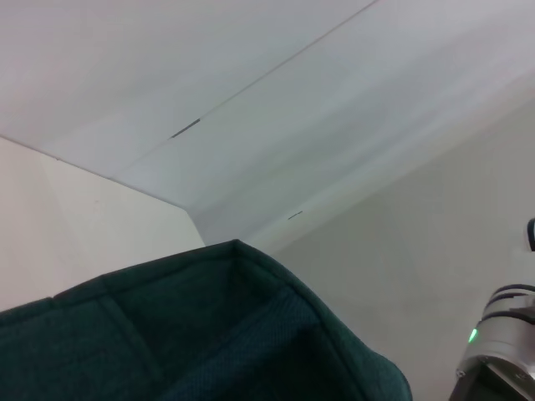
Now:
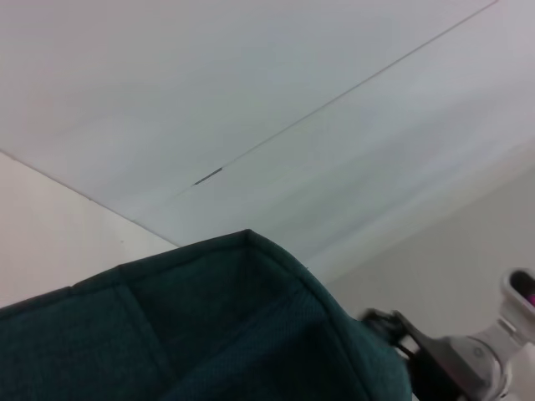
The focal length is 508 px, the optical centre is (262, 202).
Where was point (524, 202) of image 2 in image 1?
[524, 135]
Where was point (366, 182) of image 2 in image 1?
[358, 124]
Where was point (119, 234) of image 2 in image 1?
[92, 194]
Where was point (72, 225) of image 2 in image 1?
[36, 190]
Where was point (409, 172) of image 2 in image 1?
[403, 111]
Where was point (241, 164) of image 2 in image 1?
[220, 114]
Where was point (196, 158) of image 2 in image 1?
[170, 110]
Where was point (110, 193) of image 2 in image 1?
[79, 151]
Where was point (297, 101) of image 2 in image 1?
[276, 43]
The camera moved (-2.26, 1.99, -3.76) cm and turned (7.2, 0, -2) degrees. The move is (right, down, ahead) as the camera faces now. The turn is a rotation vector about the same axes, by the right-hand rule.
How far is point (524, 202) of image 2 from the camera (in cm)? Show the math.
Same point in image 1: (524, 135)
Lens distortion: small
With the camera's turn undone = (524, 135) rotated by (-7.2, 0, 2) degrees = (523, 208)
Disparity in y = 208 - 202 = 6 px, too small to triangulate
Estimated depth ~ 163.7 cm
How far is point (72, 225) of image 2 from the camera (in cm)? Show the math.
Same point in image 1: (36, 190)
Lens distortion: small
With the camera's turn undone = (36, 190) rotated by (-7.2, 0, 2) degrees = (35, 246)
Disparity in x = 35 - 72 = -37 px
Pixels from centre = 35 - 262 = -227 px
Depth = (focal length * move right - pixels from centre * move ahead) / disparity = (508 * (-2.26) - (-227) * (-3.76)) / (-37) = (-1148.08 - 853.52) / (-37) = -2001.6 / (-37) = 54.1 cm
